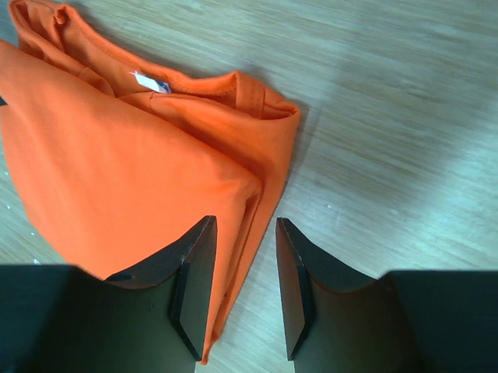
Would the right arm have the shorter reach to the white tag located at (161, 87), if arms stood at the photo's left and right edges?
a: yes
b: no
b: no
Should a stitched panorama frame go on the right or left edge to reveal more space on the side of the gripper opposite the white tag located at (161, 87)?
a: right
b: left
a: right
